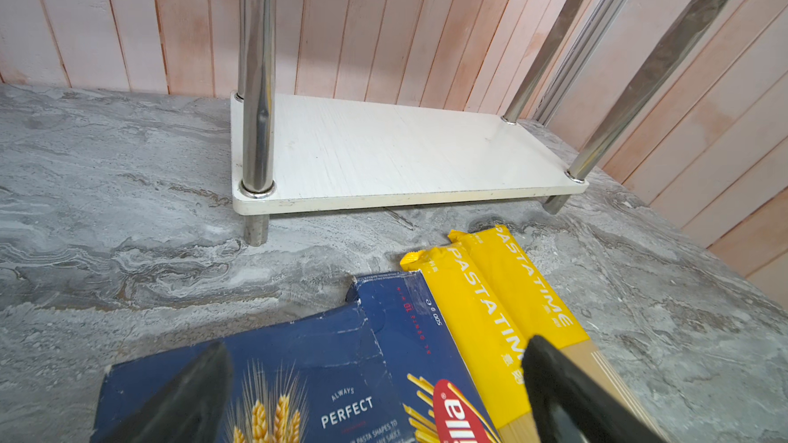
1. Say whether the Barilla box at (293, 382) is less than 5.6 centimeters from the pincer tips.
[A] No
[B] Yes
[A]
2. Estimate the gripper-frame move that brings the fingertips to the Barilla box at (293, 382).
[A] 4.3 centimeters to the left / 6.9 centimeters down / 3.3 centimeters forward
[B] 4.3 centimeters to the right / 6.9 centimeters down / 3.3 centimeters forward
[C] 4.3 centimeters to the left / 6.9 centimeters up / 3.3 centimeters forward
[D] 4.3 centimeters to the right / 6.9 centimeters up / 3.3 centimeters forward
[A]
